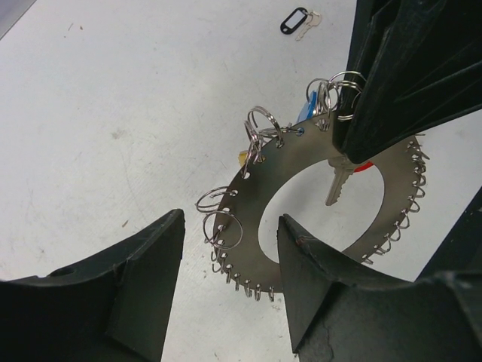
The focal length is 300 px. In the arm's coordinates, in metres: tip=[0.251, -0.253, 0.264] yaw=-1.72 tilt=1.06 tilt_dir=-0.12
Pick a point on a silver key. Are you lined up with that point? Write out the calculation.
Silver key: at (343, 167)
Where the gripper would land if lowered straight down: (231, 219)
Offset right in the picture ≈ 0.062 m
Offset up in the picture ≈ 0.030 m
Picture right, in the arm's axes = (cos(yaw), sin(yaw)) = (cos(-1.72), sin(-1.72)) = (-0.149, -0.989)
Picture up, in the arm's axes = (-sin(yaw), cos(yaw)) = (0.989, -0.149)
Move = offset right × picture right + offset up × picture up = 0.062 × (-0.149, -0.989) + 0.030 × (0.989, -0.149) = (0.020, -0.066) m
Goal = tip + move = (0.251, -0.253) + (0.020, -0.066) = (0.271, -0.319) m
Length of the move = √(0.020² + (-0.066)²) = 0.069 m
Lined up (within 0.02 m)? 0.069 ≥ 0.02, so no
